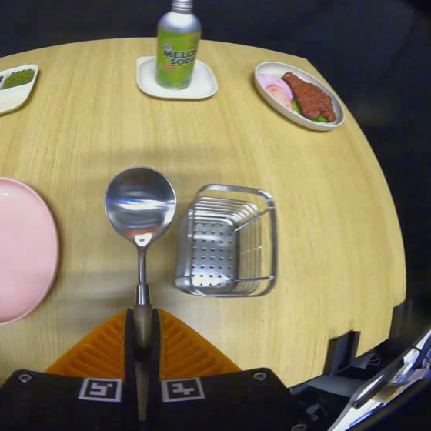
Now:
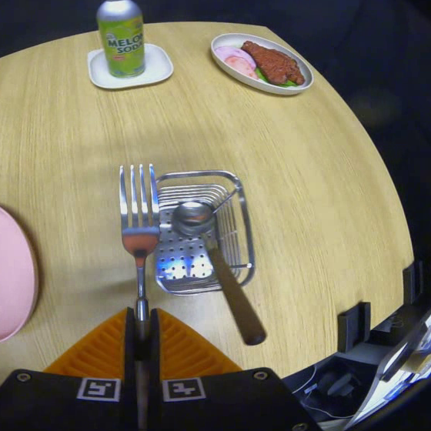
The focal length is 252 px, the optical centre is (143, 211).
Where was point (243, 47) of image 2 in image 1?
[284, 77]
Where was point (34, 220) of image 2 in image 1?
[62, 208]
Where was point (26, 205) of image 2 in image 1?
[57, 192]
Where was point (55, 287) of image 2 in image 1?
[72, 277]
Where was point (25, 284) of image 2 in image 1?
[44, 268]
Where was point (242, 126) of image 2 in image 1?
[273, 153]
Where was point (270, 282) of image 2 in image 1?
[276, 301]
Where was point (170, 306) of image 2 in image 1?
[177, 310]
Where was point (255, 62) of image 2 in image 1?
[292, 94]
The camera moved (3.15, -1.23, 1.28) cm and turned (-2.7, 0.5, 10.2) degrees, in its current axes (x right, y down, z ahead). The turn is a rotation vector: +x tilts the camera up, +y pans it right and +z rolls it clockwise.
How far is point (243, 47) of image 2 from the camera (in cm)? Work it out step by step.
Match in image 1: (284, 77)
Lens distortion: too large to triangulate
Estimated depth ≈ 37.5 cm
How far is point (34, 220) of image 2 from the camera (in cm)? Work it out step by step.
Match in image 1: (62, 208)
Lens distortion: too large to triangulate
Estimated depth ≈ 30.0 cm
